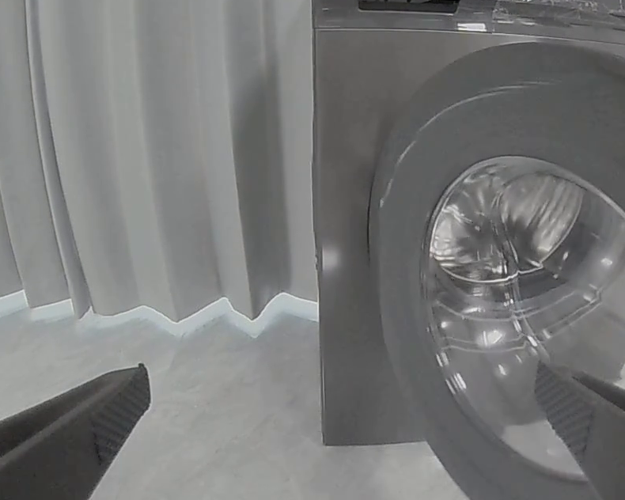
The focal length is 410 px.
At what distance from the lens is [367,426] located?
729mm

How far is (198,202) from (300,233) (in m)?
0.27

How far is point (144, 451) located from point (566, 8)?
101.2 cm

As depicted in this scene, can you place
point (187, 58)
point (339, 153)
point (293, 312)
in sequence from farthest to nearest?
point (293, 312)
point (187, 58)
point (339, 153)

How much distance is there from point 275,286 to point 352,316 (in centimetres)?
55.7

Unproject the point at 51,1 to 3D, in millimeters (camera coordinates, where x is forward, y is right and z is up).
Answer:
(728, -603, 530)

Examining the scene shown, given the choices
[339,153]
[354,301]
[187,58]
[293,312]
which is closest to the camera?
[339,153]

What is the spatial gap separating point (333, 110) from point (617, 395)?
44.8 cm

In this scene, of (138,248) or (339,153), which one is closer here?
(339,153)

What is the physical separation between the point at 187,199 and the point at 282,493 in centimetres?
66.1

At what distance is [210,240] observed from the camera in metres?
1.06

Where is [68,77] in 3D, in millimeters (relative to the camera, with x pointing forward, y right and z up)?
(821, -576, 377)

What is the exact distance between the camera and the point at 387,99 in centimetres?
46.6

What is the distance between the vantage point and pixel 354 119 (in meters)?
0.48

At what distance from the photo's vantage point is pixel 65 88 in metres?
0.83

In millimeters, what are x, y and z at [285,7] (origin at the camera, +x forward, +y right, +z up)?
(824, -66, 542)

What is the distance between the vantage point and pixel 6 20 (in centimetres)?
76.1

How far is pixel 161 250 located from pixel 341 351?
564 mm

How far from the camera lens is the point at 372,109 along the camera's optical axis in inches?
18.59

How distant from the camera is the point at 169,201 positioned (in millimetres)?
949

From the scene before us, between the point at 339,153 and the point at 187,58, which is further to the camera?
the point at 187,58

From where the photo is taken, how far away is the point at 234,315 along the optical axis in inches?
45.62

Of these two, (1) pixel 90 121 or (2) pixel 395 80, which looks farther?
(1) pixel 90 121
